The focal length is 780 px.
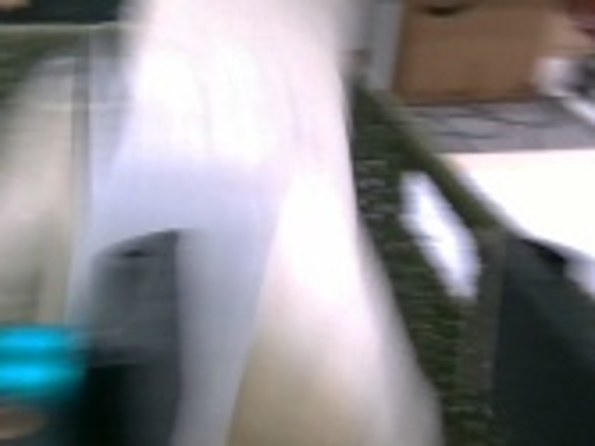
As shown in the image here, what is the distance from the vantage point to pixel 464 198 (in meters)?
0.286

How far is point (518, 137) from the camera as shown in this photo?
2.538m

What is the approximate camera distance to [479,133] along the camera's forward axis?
2.535 meters

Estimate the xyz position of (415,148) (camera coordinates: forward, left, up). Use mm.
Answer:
(323, -48, 31)

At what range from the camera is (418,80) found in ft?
8.662

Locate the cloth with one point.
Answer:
(258,240)

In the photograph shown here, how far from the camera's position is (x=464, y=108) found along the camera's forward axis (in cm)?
272.3

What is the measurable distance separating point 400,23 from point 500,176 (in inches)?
80.64

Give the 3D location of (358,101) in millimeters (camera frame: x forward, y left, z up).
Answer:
(386, -29, 59)

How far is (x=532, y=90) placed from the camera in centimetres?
284.4

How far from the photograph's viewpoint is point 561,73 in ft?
9.921

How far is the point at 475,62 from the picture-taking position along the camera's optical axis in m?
2.692
